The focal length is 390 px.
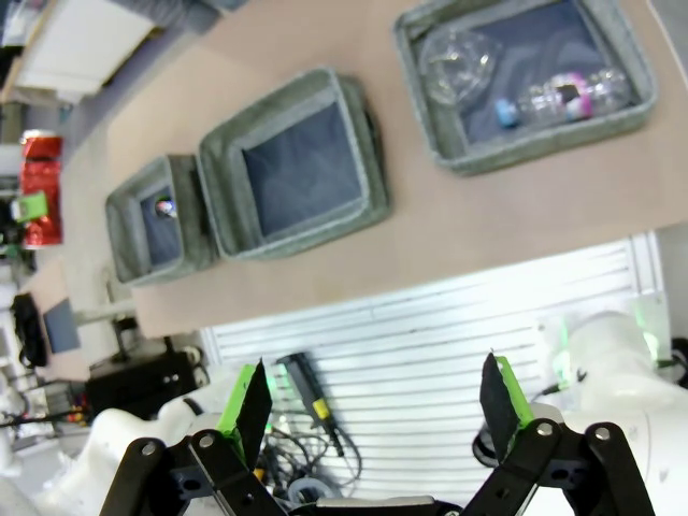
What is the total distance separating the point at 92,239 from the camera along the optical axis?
287.3cm

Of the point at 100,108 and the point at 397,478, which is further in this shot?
the point at 100,108

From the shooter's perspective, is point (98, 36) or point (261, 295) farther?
point (98, 36)

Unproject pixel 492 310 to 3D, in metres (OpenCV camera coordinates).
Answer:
(0.256, 0.072, 0.633)

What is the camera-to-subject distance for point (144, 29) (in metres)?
2.174

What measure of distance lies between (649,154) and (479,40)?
0.263m

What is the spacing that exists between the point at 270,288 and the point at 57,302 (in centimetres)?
158.7

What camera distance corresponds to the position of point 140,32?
218.7 cm

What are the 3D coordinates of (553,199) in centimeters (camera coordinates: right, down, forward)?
(26.3, -8.5, 43.8)

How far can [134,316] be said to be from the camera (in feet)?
8.068

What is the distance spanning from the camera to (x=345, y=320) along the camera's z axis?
2.581ft

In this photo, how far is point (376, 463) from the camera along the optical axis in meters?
0.790

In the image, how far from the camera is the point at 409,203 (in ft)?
1.764

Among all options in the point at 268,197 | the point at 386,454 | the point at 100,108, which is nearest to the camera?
the point at 268,197

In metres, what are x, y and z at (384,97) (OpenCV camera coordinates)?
(0.062, -0.246, 0.531)

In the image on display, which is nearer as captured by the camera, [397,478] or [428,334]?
[428,334]

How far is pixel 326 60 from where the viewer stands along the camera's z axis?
1.867ft

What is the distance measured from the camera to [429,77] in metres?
0.456

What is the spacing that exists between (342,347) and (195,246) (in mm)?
354

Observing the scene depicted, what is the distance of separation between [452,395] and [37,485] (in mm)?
2672

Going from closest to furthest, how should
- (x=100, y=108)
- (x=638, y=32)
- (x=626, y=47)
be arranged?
(x=626, y=47), (x=638, y=32), (x=100, y=108)

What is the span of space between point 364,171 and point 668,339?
54.0 centimetres

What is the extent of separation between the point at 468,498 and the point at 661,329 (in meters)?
0.500
